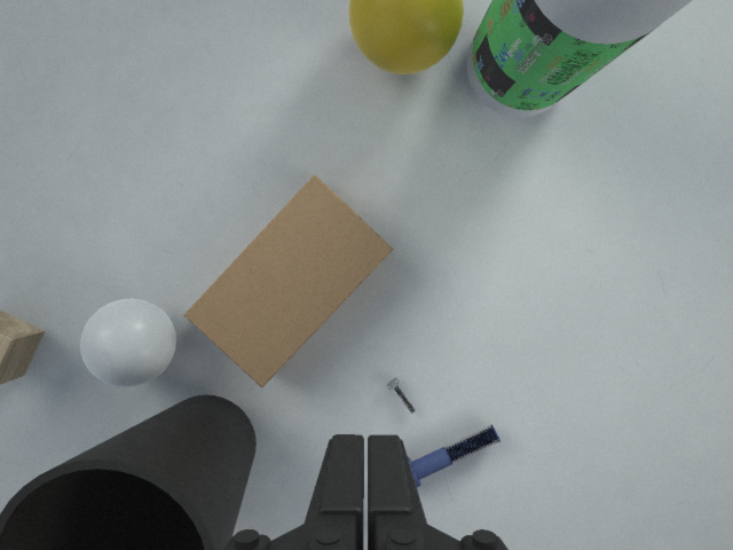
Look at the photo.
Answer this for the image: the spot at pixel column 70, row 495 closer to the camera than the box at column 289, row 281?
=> yes
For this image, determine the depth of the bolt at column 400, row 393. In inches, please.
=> I'd say 11 inches.
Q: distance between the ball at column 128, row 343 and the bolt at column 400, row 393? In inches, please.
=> Estimated: 5 inches.
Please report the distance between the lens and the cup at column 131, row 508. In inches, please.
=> It's 10 inches away.
